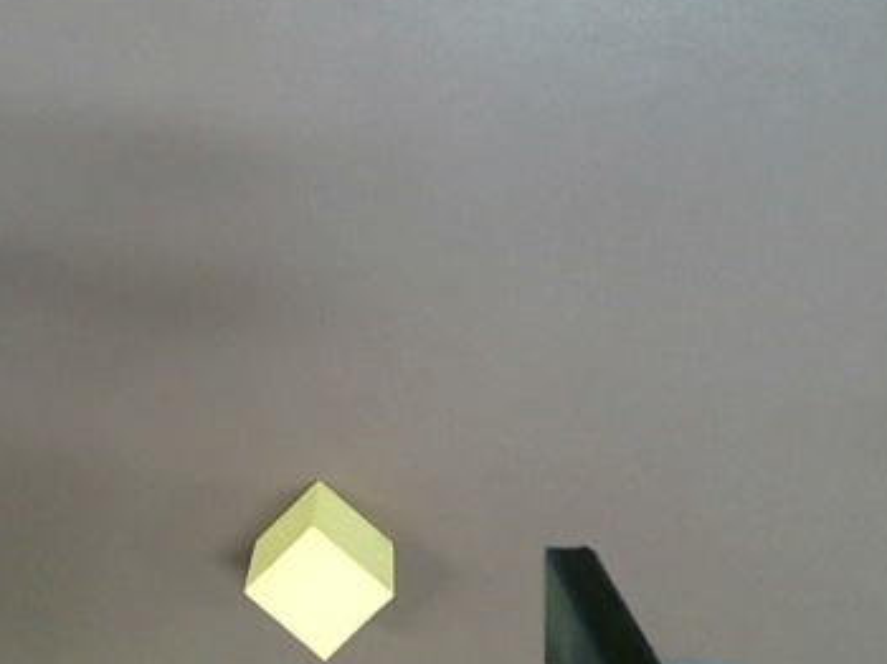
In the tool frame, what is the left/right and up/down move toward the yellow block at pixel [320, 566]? right: 0.013 m, then down: 0.188 m
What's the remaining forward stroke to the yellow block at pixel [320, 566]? 0.374 m
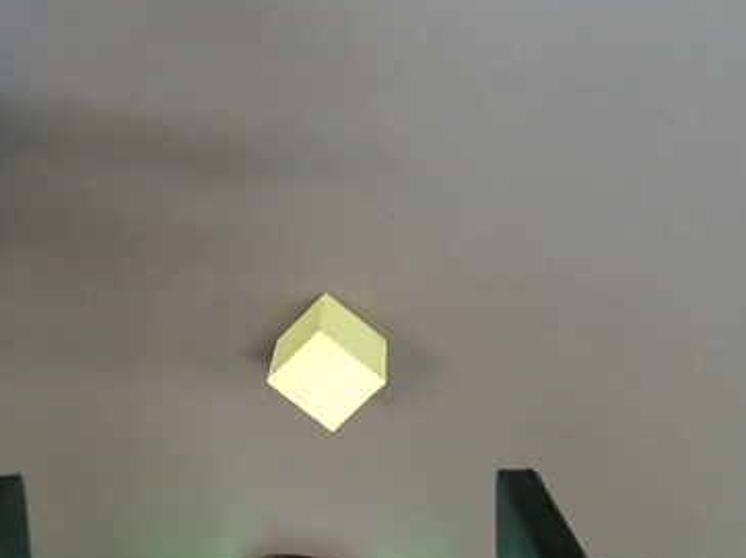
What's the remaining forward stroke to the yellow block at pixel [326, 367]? 0.395 m
